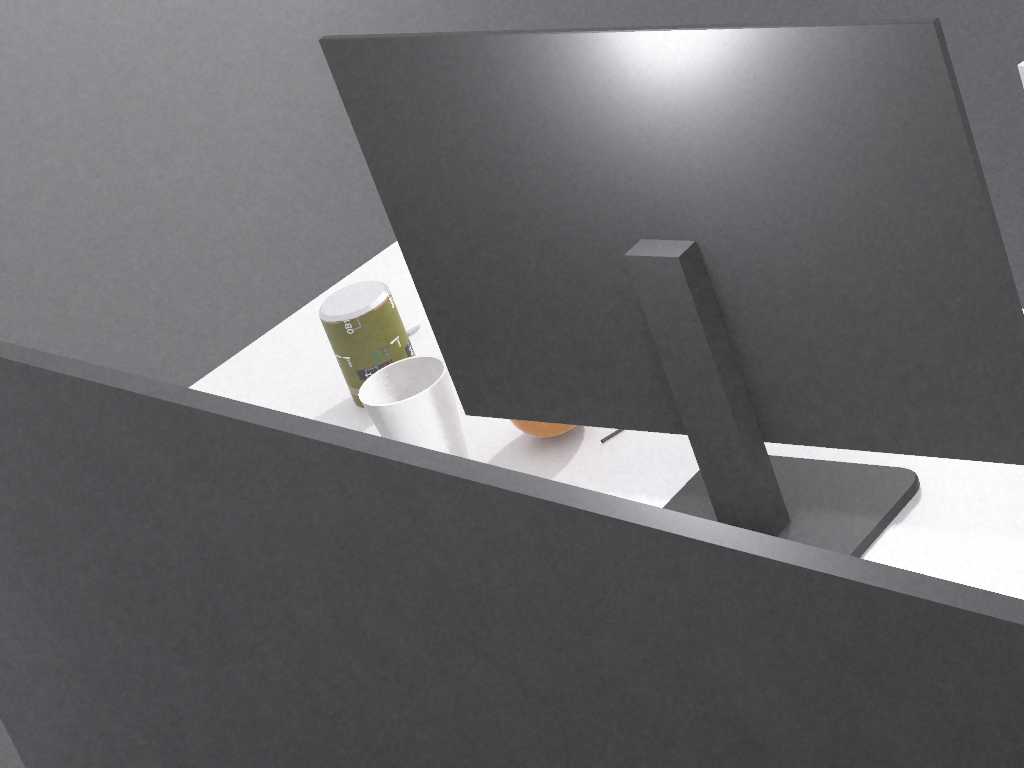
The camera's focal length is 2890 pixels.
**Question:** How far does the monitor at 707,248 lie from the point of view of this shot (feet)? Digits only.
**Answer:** 7.5

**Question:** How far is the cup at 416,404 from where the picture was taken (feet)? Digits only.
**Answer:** 8.6

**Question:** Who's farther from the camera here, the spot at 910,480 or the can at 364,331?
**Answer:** can at 364,331

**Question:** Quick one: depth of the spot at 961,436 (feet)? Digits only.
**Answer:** 7.3

